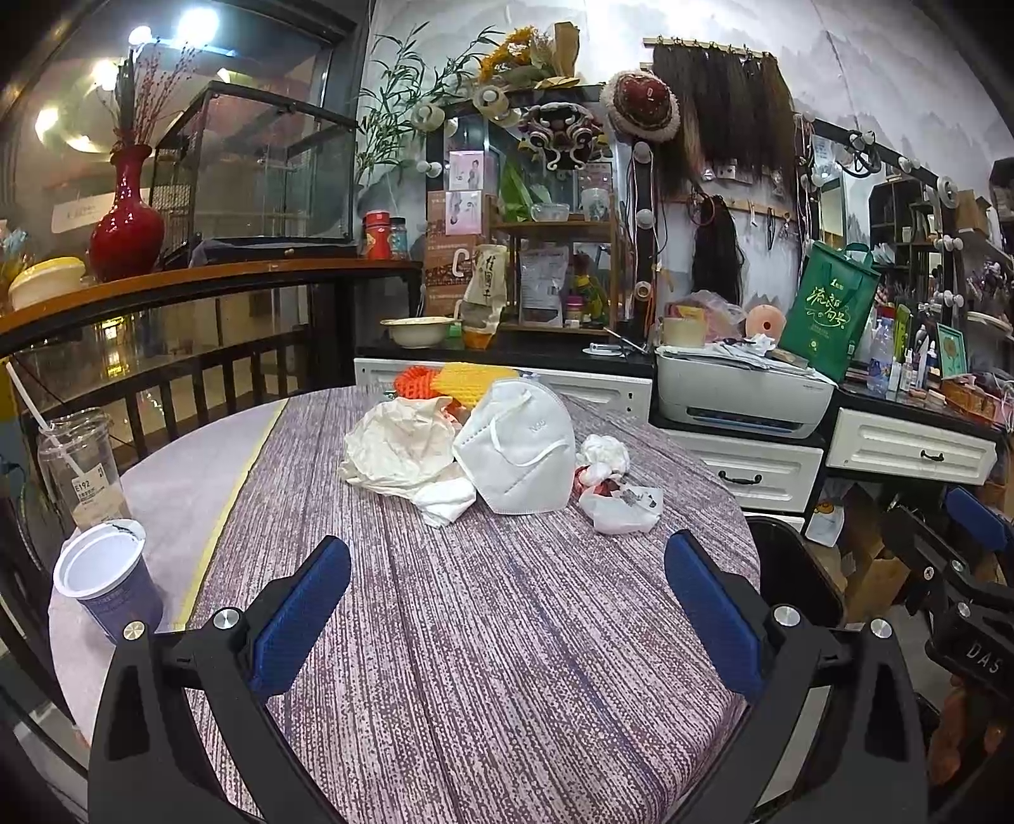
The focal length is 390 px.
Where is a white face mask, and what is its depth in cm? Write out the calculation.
Location: (515, 444)
Opposite edges: (513, 379), (513, 514)
Size in pixels = 514 − 379 = 135 px
Real size ≈ 11.5 cm
Distance = focal length × real size ÷ size in pixels = 390 × 11.5 ÷ 135 = 33.2 cm
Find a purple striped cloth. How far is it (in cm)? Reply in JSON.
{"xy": [494, 667], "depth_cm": 18.5}
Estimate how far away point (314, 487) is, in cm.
36.8
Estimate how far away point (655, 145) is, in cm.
87.4
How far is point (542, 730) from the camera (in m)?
0.15
